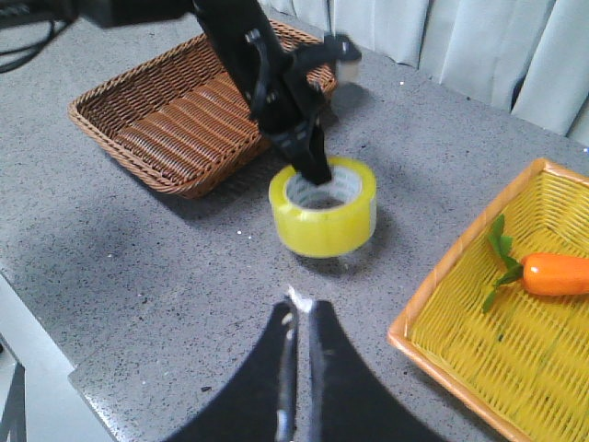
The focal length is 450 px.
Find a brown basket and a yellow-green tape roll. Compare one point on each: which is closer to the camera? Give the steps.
Brown basket: pixel (170, 119), depth ≈ 64.9 cm
Yellow-green tape roll: pixel (326, 220), depth ≈ 43.0 cm
Depths: 43.0 < 64.9
Answer: yellow-green tape roll
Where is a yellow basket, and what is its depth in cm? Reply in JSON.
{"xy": [513, 361], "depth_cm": 41.0}
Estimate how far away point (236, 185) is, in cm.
57.6
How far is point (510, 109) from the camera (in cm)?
64.3
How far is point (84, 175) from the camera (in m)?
0.599
